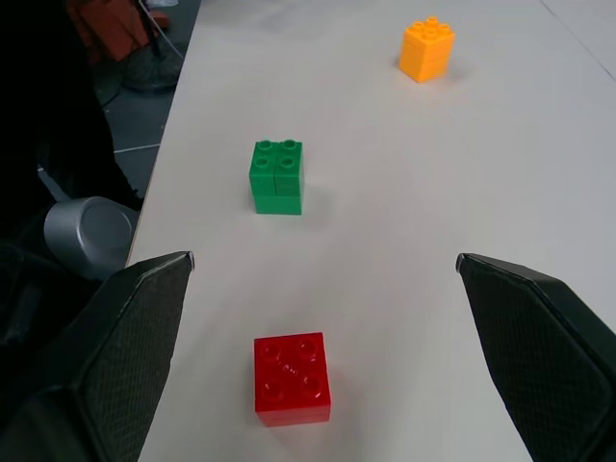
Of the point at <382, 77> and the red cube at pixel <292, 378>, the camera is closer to the red cube at pixel <292, 378>.
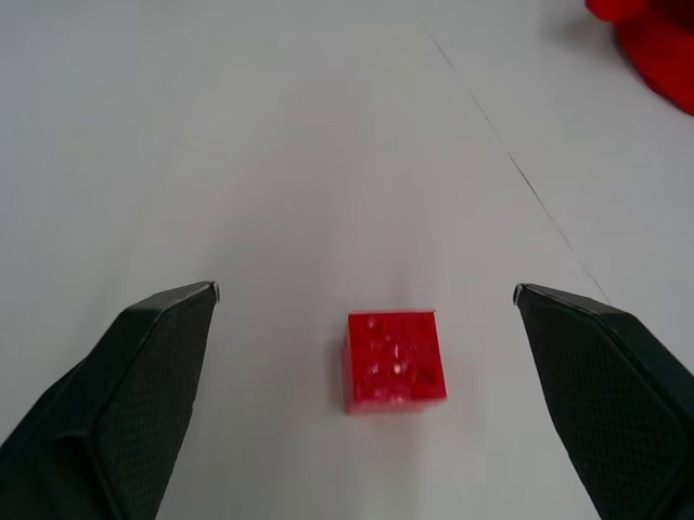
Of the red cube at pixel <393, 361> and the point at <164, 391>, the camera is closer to the point at <164, 391>.
